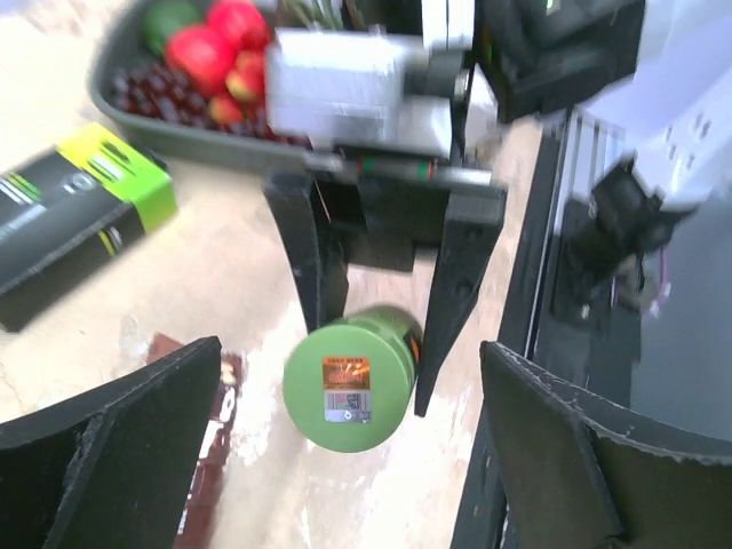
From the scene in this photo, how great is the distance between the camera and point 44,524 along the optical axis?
2.69 inches

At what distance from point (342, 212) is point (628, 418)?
0.16m

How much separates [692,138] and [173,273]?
0.48 meters

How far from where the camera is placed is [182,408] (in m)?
0.12

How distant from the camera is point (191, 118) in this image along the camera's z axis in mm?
469

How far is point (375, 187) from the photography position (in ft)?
0.61

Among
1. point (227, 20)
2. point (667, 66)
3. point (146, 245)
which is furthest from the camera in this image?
point (667, 66)

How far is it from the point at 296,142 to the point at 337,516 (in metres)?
0.36

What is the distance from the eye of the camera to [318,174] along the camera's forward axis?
7.74 inches

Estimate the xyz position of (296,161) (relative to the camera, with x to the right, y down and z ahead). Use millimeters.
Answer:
(-82, -124, 475)

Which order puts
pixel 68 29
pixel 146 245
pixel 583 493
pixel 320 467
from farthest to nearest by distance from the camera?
pixel 68 29, pixel 146 245, pixel 320 467, pixel 583 493

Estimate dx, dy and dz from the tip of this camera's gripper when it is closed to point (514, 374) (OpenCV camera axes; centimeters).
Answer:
(4.4, 0.0, -3.5)

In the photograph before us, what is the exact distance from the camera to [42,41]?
539 mm

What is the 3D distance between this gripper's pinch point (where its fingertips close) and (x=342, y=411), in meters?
0.05

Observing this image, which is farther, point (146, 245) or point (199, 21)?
point (199, 21)

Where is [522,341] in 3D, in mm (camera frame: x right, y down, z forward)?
(161, 69, 482)

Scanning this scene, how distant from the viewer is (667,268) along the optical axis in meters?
0.58

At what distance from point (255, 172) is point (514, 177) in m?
0.34

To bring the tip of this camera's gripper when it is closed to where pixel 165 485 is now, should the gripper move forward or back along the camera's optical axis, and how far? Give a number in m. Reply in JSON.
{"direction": "back", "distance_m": 0.040}

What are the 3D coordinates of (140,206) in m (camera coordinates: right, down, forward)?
(-0.215, -0.066, 0.407)

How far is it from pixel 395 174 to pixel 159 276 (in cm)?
32.7

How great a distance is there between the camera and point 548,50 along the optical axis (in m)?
0.22

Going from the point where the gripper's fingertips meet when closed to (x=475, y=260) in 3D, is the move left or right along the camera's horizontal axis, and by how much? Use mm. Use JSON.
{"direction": "right", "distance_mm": 51}

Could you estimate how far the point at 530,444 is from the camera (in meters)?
0.10

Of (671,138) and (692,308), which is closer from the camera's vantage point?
(671,138)

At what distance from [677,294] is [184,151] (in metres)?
0.61
